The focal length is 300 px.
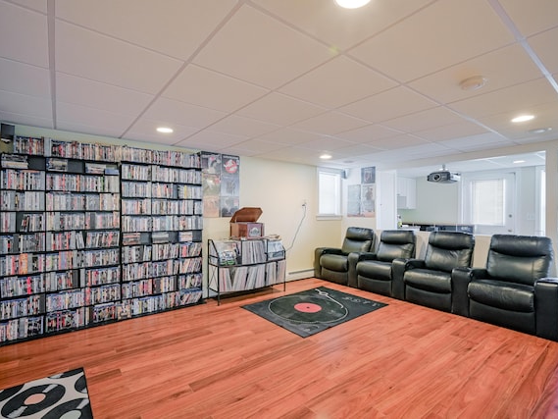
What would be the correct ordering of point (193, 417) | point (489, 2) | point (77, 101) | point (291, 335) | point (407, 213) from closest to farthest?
point (489, 2)
point (193, 417)
point (77, 101)
point (291, 335)
point (407, 213)

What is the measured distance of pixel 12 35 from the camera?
5.10 ft

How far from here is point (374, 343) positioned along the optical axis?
9.58 ft

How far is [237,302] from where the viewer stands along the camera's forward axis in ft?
13.9

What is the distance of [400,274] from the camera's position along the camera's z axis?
14.3 feet

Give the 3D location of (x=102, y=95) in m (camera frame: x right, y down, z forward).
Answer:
(-1.40, -0.90, 2.35)

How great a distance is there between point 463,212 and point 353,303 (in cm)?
451

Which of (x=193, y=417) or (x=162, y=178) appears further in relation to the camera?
(x=162, y=178)

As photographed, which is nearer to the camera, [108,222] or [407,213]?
[108,222]

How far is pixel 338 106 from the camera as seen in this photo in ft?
8.55

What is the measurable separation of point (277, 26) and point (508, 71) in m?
1.58

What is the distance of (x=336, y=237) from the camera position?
20.9ft

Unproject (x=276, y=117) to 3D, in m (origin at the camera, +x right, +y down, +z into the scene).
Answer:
(-0.03, -0.90, 2.91)

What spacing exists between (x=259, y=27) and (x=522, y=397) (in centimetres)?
293

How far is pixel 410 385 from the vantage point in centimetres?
225

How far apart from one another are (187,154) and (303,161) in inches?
83.5

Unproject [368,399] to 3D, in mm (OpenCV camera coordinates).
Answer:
(621, 1325, 2071)

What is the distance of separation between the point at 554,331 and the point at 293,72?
353cm

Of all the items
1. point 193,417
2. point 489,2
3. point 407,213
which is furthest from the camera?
point 407,213

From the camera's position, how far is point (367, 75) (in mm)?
2013

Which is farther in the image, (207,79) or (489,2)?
(207,79)

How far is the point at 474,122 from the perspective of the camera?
10.1 feet

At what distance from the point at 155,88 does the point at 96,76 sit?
14.8 inches
